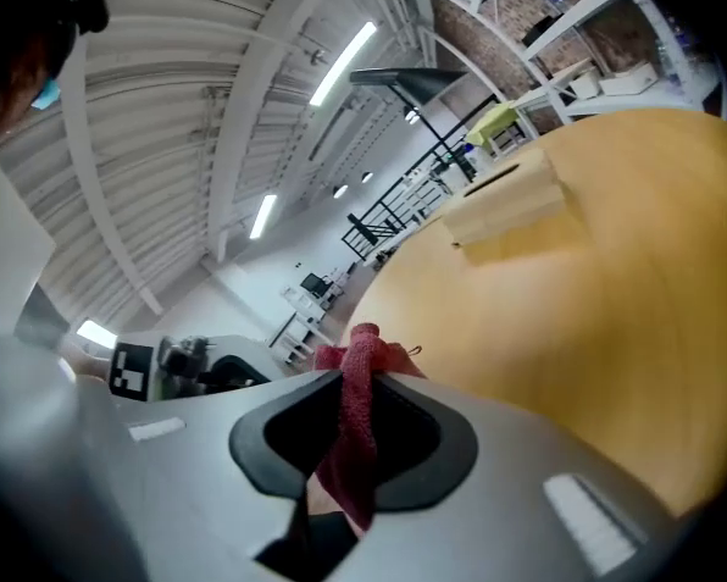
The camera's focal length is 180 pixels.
Tell me the distance between pixel column 295, row 278 and the red cloth seen at column 360, row 383. Give it in m.
4.33
Tell me the distance between pixel column 360, row 205 and pixel column 199, row 322. Give it in m.
4.75
Tell me the distance between pixel column 497, row 305 and pixel column 455, row 362. Give it in m.
0.09
Tell me the distance between pixel column 226, row 389 and pixel column 254, row 325. Give it in m.
3.75
How far is the red cloth seen at column 360, row 383 from where the picture was taken? Give it in m.
0.09
Tell me the depth offset from pixel column 497, row 305 to pixel column 199, row 322. Give it in m.
2.47
